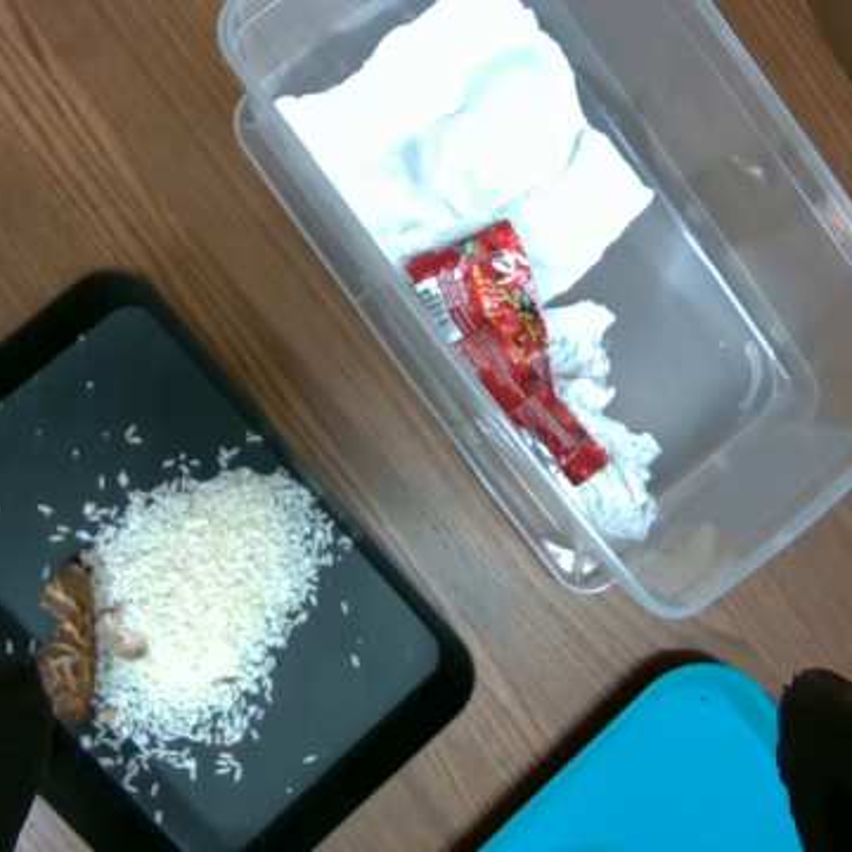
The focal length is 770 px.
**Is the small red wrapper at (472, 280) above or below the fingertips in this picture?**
above

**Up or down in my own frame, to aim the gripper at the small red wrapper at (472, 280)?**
down

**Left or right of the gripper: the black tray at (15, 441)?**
left

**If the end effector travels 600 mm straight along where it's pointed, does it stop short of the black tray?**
no

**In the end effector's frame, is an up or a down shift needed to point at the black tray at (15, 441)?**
down

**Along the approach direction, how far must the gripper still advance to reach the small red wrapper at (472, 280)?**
302 mm

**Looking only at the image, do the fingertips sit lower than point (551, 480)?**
yes

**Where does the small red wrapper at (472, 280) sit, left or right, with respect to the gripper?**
right

